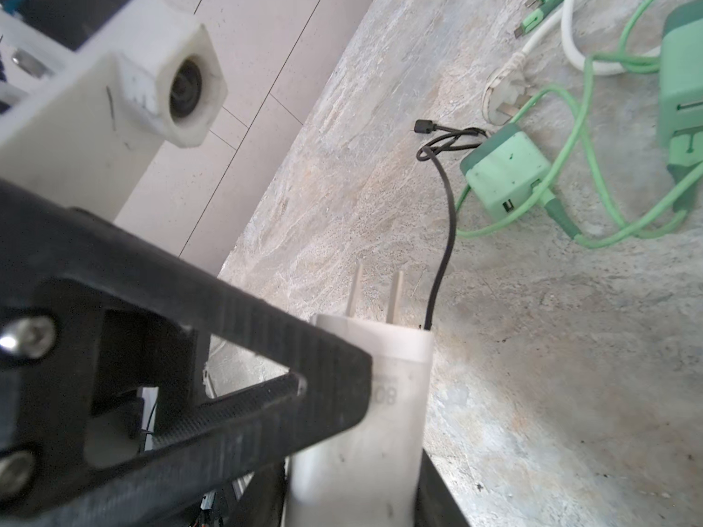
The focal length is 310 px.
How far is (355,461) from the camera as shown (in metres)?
0.071

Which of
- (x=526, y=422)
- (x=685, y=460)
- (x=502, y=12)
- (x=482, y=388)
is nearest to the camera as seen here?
(x=685, y=460)

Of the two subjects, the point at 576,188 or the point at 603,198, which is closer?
the point at 603,198

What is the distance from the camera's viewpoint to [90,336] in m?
0.062

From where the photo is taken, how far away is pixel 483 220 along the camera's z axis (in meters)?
0.227

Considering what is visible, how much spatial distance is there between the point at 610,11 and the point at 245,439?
1.049ft

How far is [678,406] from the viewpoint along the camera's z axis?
13.3 cm

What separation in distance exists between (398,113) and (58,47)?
0.973 ft

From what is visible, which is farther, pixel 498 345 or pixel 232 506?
pixel 232 506

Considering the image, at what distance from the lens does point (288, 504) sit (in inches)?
2.89

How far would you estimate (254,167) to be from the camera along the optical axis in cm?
53.2

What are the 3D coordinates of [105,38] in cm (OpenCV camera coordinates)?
(-6.1, -5.2, 8.1)

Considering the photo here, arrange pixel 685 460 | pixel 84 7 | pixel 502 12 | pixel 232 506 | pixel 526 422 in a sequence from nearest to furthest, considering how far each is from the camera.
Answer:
pixel 84 7
pixel 685 460
pixel 526 422
pixel 232 506
pixel 502 12

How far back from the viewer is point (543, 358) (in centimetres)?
17.1

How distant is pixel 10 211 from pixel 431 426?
0.683 ft

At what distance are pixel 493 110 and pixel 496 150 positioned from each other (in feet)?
0.145

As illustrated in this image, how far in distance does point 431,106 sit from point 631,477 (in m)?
0.290

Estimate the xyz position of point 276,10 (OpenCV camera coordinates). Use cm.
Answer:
(-10.9, -34.0, 47.7)

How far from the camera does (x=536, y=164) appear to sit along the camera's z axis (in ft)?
0.624

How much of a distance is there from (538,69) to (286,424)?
291 mm

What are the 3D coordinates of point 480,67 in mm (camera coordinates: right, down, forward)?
(111, -158, 287)

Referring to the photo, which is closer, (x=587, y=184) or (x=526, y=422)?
(x=526, y=422)

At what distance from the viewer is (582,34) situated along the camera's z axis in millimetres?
235
